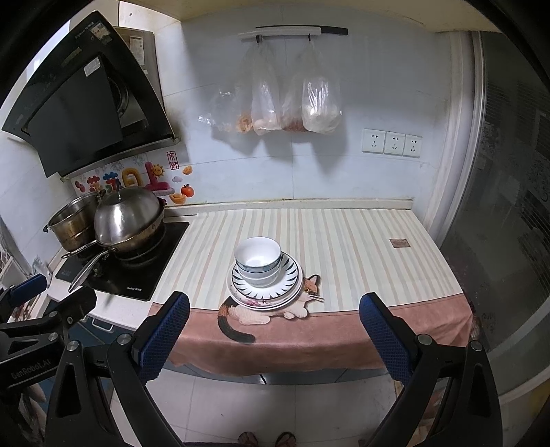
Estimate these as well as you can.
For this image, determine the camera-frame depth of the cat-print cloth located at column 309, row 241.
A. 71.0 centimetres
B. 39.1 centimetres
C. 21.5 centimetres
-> A. 71.0 centimetres
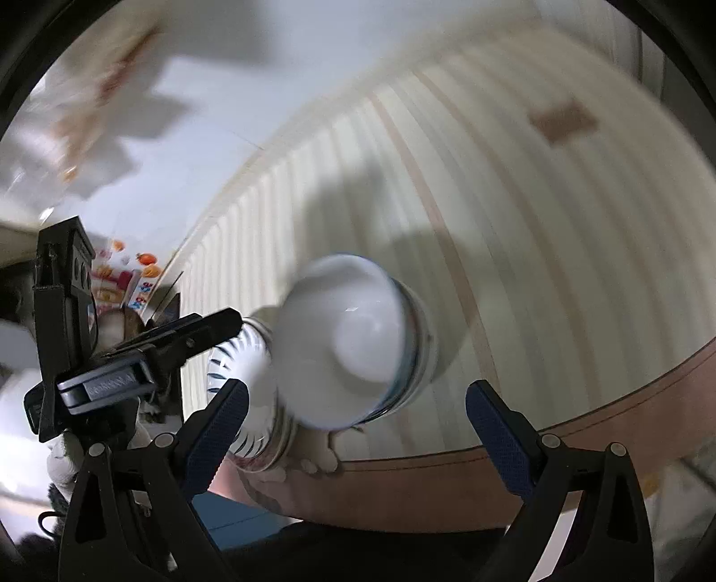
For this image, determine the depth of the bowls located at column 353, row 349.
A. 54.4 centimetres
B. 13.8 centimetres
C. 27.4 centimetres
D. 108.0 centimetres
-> C. 27.4 centimetres
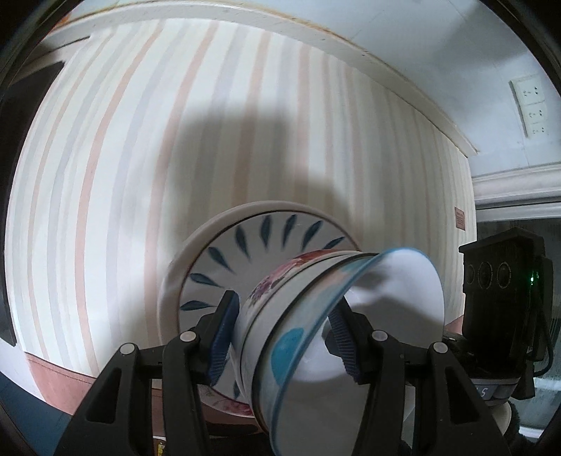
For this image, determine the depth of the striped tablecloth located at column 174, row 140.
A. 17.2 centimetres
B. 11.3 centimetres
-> A. 17.2 centimetres
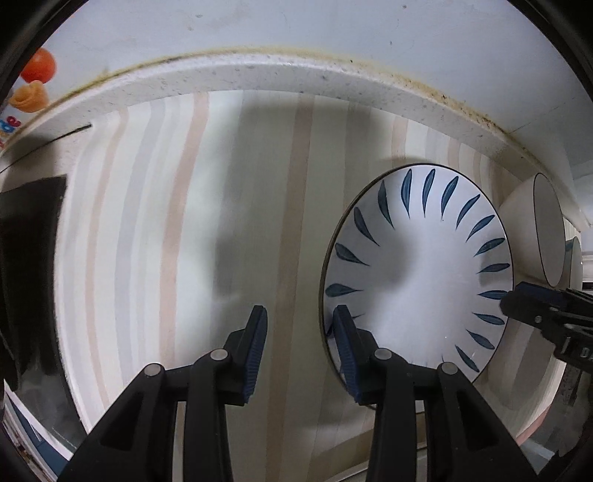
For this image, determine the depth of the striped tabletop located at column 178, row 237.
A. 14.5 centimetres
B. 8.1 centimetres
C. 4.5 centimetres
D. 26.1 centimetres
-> A. 14.5 centimetres
